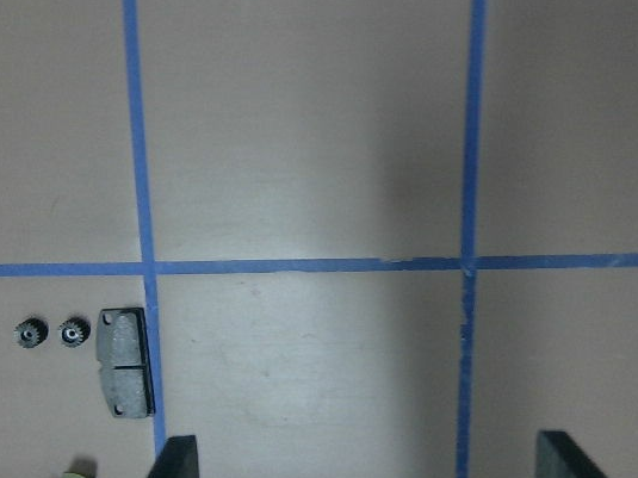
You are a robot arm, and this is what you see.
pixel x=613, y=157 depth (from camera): 39 centimeters
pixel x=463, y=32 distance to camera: 38 centimeters
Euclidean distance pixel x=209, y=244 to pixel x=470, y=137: 21 centimeters
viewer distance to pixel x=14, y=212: 42 centimeters
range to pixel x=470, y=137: 39 centimeters
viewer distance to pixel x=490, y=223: 40 centimeters
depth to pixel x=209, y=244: 42 centimeters
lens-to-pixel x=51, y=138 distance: 41 centimeters
